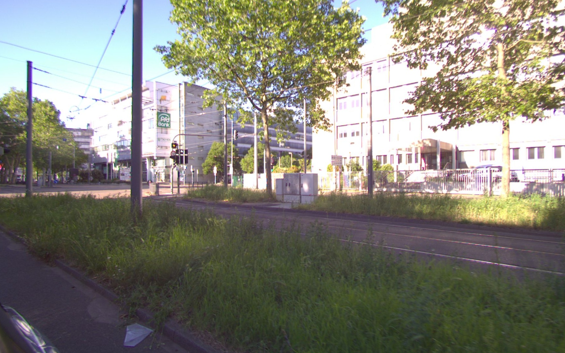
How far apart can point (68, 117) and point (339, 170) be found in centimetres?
2804

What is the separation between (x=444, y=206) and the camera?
10.6 m

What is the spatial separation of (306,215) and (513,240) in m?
6.96

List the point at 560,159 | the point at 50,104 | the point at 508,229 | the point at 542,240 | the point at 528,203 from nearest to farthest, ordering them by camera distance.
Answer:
the point at 542,240 < the point at 508,229 < the point at 528,203 < the point at 560,159 < the point at 50,104

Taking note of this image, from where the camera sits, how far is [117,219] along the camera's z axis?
665cm

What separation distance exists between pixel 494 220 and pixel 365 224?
3.62m

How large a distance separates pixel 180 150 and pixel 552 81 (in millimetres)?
22422

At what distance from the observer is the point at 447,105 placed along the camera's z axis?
52.3 feet

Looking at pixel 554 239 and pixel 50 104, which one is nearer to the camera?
pixel 554 239

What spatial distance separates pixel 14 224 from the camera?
29.9 feet

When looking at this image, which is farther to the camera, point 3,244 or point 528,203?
point 528,203

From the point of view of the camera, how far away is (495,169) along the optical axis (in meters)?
22.9

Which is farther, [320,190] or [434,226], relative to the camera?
[320,190]

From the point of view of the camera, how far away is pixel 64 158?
66.6 metres

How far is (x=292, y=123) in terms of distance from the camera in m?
22.6

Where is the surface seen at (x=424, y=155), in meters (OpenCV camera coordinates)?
(20.02, -2.96, 44.89)

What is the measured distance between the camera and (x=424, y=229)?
30.1ft

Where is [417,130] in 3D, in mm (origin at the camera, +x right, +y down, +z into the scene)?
(19173, -6395, 45218)

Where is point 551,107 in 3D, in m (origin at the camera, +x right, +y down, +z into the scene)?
(8.30, -2.08, 9.76)

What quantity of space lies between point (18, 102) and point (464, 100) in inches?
3951

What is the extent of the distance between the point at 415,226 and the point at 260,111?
53.0 feet

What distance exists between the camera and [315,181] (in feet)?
51.9

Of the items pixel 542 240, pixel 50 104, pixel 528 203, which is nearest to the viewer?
pixel 542 240
